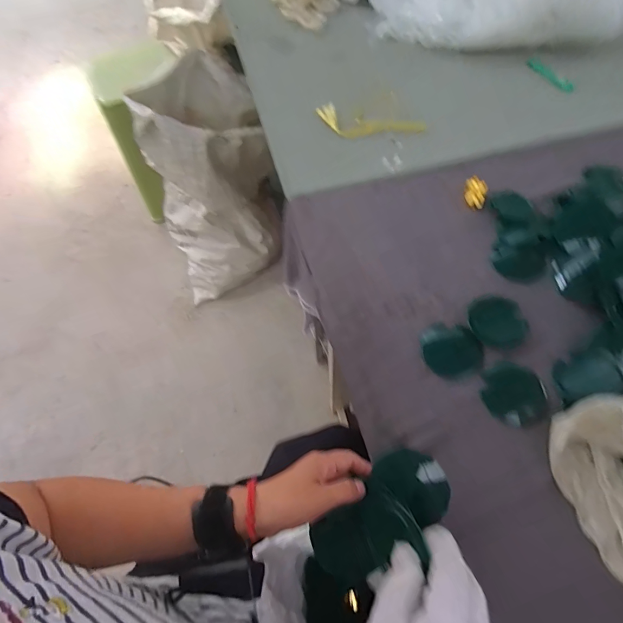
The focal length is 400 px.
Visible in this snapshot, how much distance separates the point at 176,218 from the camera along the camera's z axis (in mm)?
1238

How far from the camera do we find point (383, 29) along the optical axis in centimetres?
85.2

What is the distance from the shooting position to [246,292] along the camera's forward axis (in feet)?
4.208

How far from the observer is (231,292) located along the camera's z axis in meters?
1.297

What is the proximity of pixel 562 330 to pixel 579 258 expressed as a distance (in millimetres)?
119

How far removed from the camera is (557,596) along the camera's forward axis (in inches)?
16.91

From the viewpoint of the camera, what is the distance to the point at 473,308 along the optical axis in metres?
0.524

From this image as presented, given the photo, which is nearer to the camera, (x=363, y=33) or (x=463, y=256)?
(x=463, y=256)

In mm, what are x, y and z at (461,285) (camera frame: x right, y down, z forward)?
(208, -36, 546)

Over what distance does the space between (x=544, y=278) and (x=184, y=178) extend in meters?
0.890

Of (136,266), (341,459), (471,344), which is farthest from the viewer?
(136,266)

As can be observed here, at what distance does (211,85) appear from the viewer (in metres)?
1.094

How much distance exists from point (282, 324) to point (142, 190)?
3.006 ft

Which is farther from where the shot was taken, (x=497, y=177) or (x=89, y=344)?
(x=89, y=344)

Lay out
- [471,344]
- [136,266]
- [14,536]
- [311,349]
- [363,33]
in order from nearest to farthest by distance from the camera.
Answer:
[14,536]
[471,344]
[363,33]
[311,349]
[136,266]

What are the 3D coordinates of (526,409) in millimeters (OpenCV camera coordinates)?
(269, 123, 496)

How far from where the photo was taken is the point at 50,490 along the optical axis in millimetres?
352

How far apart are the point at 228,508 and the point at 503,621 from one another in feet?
1.164

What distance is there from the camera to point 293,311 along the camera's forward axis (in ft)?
3.955

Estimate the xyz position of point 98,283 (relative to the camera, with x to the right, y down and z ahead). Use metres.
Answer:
(-0.814, -0.109, 1.514)

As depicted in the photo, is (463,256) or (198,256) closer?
(463,256)

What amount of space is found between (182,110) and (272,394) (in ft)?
2.673

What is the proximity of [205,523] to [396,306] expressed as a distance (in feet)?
1.112
